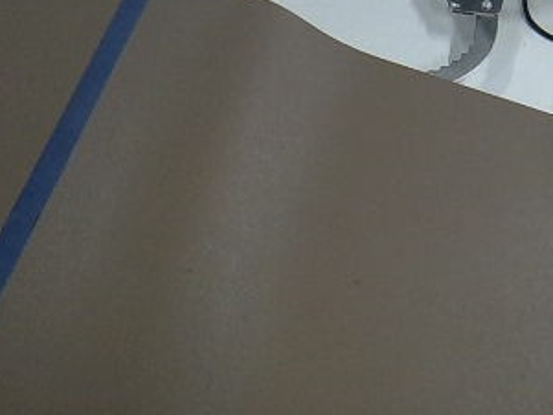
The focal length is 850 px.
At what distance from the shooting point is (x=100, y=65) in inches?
14.02

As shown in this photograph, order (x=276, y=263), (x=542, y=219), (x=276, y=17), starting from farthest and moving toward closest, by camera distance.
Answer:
(x=276, y=17) → (x=542, y=219) → (x=276, y=263)

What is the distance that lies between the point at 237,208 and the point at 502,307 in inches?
4.27

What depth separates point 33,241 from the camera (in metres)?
0.31

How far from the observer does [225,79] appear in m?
0.36

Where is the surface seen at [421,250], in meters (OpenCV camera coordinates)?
(0.057, 0.017, 0.330)

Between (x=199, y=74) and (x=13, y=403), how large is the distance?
0.15 metres

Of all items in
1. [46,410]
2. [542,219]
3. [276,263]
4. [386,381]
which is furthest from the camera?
[542,219]

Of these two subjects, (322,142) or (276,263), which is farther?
(322,142)

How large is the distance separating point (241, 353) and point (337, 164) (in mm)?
93

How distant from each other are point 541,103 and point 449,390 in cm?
29.2

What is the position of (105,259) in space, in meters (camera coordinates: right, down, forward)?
(-0.060, 0.019, 0.307)

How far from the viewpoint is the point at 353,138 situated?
0.36m

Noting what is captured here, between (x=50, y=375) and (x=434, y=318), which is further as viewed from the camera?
(x=434, y=318)

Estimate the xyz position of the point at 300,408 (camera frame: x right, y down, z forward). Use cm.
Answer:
(0.8, 6.8, 28.6)

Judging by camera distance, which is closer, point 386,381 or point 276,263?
point 386,381

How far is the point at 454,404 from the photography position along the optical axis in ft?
0.97

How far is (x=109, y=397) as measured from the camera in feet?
0.92

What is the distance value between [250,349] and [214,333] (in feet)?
0.05

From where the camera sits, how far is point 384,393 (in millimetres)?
294

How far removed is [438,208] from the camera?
343mm

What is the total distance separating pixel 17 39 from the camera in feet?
1.17

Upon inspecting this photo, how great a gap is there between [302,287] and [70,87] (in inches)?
4.80
